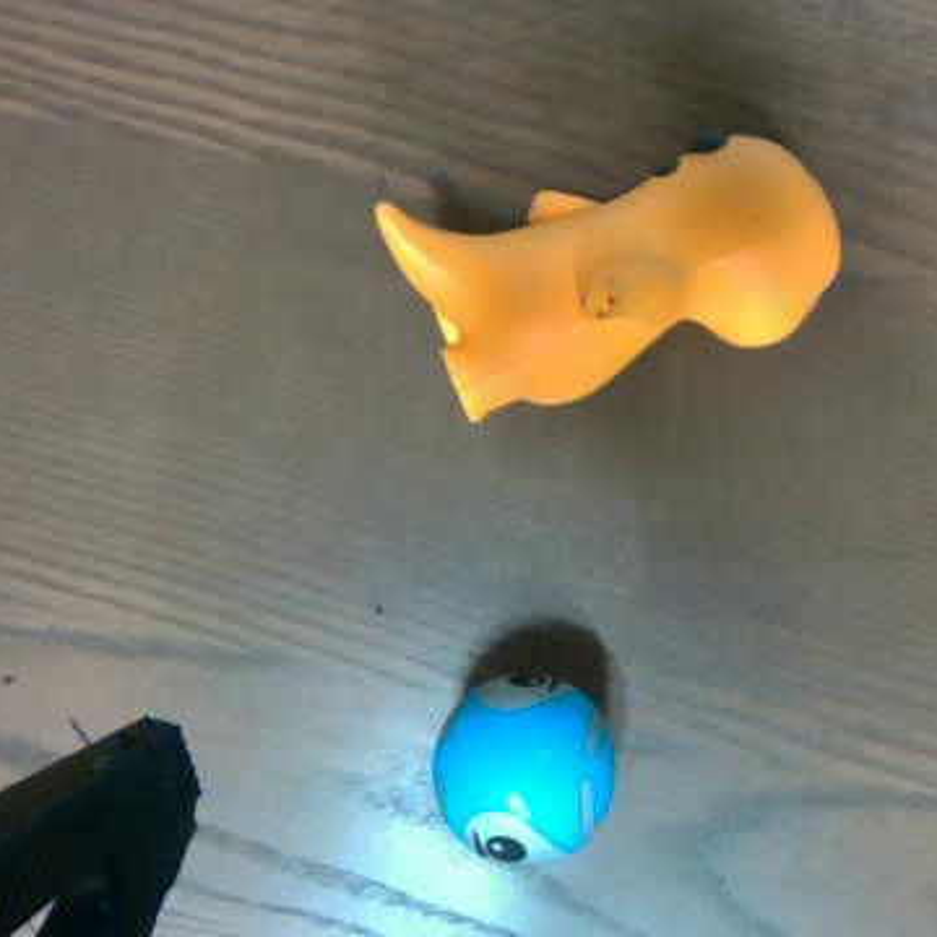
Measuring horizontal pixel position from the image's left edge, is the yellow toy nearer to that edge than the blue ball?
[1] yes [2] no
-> 2
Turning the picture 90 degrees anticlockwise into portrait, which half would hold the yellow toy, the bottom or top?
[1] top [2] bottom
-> 1
